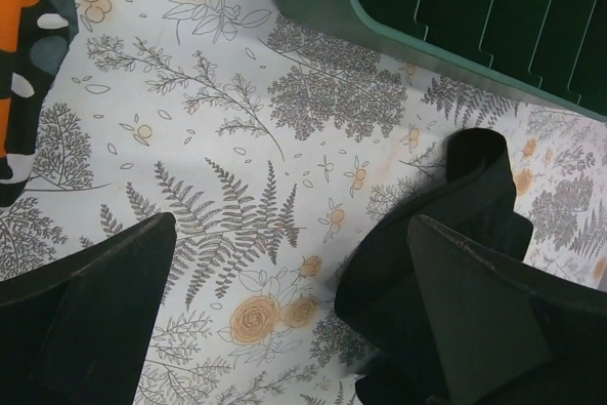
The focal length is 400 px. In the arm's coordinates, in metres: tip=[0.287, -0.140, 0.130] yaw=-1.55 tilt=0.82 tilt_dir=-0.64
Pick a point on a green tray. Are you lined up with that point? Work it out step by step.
Green tray: at (515, 12)
Spot straight below the gripper: (191, 165)
Error right in the image ≈ 0.222 m
Error up in the image ≈ 0.095 m
Image right, in the arm's axes = (cos(yaw), sin(yaw)) = (cos(-1.55), sin(-1.55)) = (0.021, -1.000)
Image up, in the arm's axes = (-sin(yaw), cos(yaw)) = (1.000, 0.021)
Move = error right · image right + error up · image up = 0.222 · (0.021, -1.000) + 0.095 · (1.000, 0.021) = (0.100, -0.220) m
Target = tip + move = (0.287, -0.140) + (0.100, -0.220) = (0.387, -0.360) m
Length of the move = √(0.100² + (-0.220)²) = 0.242 m
Lined up (within 0.02 m)? 0.242 ≥ 0.02, so no
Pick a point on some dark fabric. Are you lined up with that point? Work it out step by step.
Dark fabric: at (379, 300)
Spot straight below the gripper: (191, 165)
Error right in the image ≈ 0.128 m
Error up in the image ≈ -0.116 m
Image right, in the arm's axes = (cos(yaw), sin(yaw)) = (cos(-1.55), sin(-1.55)) = (0.021, -1.000)
Image up, in the arm's axes = (-sin(yaw), cos(yaw)) = (1.000, 0.021)
Move = error right · image right + error up · image up = 0.128 · (0.021, -1.000) + (-0.116) · (1.000, 0.021) = (-0.113, -0.130) m
Target = tip + move = (0.287, -0.140) + (-0.113, -0.130) = (0.174, -0.270) m
Length of the move = √((-0.113)² + (-0.130)²) = 0.172 m
Lined up (within 0.02 m)? 0.172 ≥ 0.02, so no
